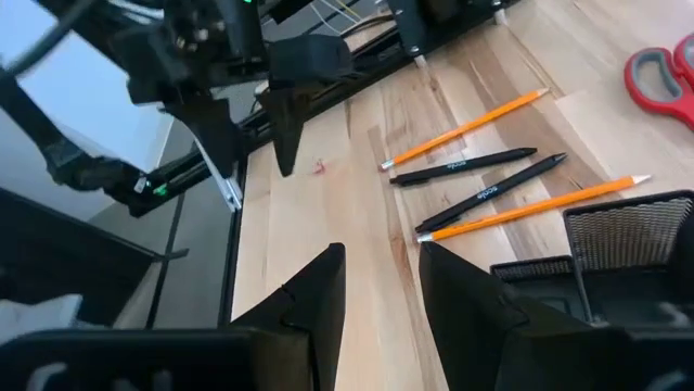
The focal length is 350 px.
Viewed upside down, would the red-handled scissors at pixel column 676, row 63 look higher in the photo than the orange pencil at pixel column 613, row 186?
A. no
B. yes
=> A.
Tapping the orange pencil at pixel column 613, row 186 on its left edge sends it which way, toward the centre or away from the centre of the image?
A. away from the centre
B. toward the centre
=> A.
